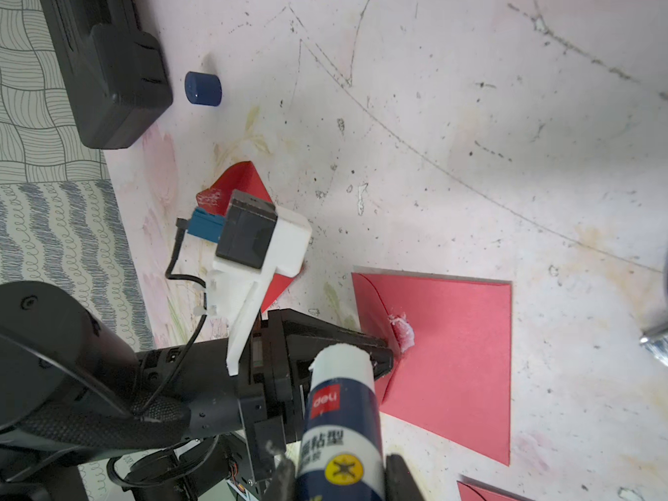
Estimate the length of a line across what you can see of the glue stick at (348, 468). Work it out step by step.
Actual span ≈ 2.2 cm
Edges: (299, 466), (383, 470)
Span in pixels = √((383 - 299)² + (470 - 466)²) = 84 px
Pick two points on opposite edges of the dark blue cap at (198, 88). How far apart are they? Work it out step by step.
Actual span ≈ 3.2 cm
Edges: (184, 87), (221, 90)
Span in pixels = √((221 - 184)² + (90 - 87)²) = 37 px
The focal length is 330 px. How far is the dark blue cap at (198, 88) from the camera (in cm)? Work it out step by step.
Distance = focal length · actual span / span in pixels = 330 · 3.2 / 37 = 28.5 cm
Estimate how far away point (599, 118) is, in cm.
13.9
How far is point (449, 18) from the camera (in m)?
0.169
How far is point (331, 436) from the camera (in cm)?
8.9
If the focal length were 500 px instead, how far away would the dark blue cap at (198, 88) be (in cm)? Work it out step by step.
Distance = focal length · actual span / span in pixels = 500 · 3.2 / 37 = 43.2 cm
